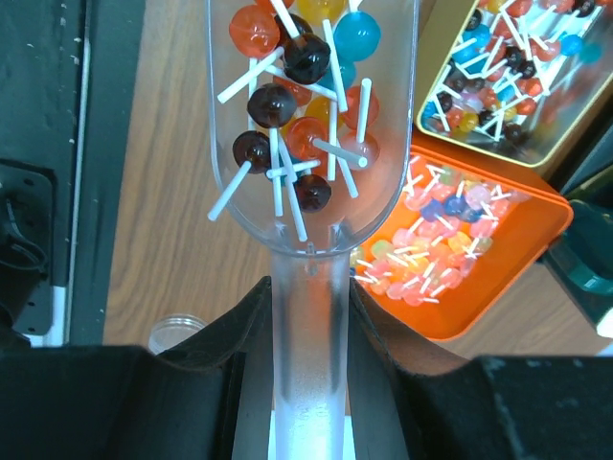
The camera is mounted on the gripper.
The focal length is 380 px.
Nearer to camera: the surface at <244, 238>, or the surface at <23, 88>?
the surface at <23, 88>
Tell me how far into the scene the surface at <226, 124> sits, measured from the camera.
10.5 cm
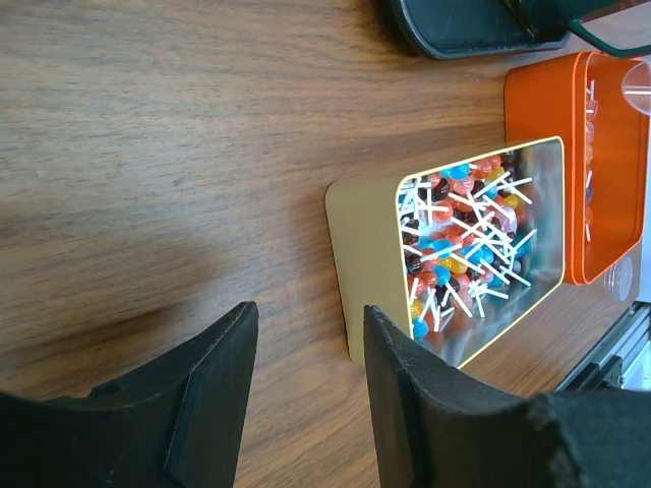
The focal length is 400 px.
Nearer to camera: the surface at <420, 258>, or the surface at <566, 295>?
the surface at <420, 258>
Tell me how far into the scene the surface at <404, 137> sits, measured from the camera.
25.0 cm
